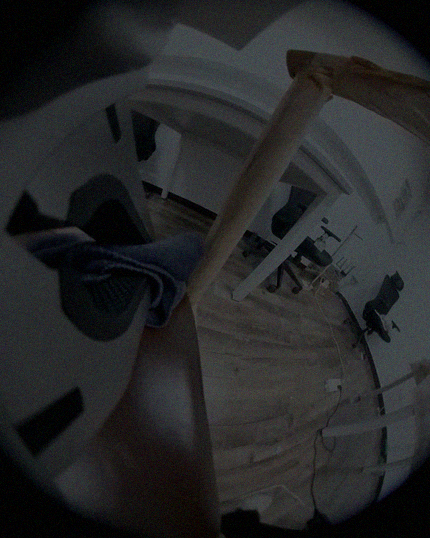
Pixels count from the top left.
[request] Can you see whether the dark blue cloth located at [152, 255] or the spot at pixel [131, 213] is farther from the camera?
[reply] the dark blue cloth located at [152, 255]
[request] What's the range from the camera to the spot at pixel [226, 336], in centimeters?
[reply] 54.5 centimetres
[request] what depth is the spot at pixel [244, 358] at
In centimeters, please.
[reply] 49.7 centimetres
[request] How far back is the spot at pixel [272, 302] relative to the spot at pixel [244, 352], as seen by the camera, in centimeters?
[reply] 35.1 centimetres
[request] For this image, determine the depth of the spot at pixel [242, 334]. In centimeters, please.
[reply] 58.8 centimetres
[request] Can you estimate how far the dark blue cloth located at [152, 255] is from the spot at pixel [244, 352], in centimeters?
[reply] 63.4 centimetres
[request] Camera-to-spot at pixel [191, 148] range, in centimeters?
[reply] 96.7 centimetres
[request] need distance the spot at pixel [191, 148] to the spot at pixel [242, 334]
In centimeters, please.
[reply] 154.2 centimetres
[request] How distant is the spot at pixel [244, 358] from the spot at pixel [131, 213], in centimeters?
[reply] 66.3 centimetres
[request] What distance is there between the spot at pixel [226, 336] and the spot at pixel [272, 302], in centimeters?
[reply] 49.6 centimetres
